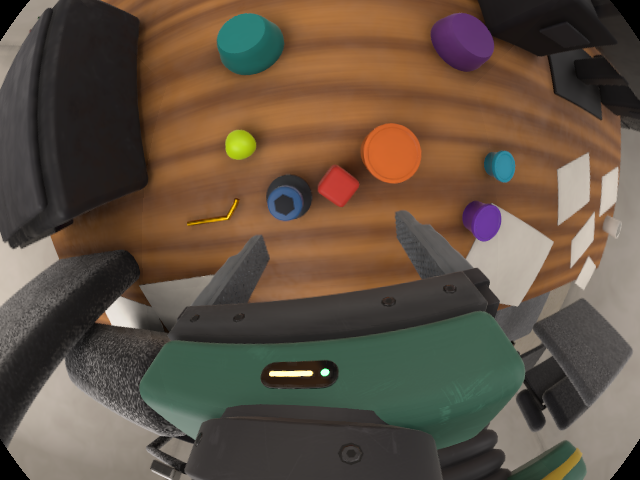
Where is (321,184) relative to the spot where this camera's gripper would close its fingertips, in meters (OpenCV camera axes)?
(-0.006, -0.076, 0.132)

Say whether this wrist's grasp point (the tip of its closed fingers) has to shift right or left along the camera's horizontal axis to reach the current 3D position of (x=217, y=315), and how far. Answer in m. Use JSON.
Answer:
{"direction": "left", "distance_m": 0.046}

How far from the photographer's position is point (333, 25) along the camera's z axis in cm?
24.9

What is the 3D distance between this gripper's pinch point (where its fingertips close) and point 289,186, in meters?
0.162

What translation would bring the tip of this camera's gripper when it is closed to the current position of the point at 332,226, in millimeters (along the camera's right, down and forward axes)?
(14, -20, 204)

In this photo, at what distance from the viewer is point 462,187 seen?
13.96 inches

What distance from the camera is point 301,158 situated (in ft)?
1.128

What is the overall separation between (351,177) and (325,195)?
4.5cm

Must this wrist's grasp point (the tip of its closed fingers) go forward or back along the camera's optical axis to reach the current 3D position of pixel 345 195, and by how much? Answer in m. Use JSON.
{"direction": "forward", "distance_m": 0.134}

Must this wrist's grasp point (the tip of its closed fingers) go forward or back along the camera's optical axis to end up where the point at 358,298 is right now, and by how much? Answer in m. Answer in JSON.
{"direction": "back", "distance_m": 0.115}

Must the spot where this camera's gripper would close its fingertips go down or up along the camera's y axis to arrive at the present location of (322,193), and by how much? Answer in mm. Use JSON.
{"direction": "up", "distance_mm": 63}

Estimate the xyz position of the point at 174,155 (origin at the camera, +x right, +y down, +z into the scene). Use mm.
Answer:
(-266, -154, 336)

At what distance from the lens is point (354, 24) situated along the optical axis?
0.811 ft

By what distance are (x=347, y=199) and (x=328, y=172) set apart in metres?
0.048

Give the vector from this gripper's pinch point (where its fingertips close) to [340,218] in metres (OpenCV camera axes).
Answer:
(0.027, -0.033, 0.198)

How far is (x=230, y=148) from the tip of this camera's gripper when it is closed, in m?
0.219

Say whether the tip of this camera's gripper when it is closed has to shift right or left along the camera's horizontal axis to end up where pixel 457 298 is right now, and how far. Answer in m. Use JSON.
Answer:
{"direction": "right", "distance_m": 0.034}

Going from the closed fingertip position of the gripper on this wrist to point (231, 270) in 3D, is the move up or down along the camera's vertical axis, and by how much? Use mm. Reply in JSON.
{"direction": "down", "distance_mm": 22}

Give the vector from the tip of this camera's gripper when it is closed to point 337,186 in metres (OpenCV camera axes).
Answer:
(0.017, -0.073, 0.129)

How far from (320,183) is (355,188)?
0.169 feet
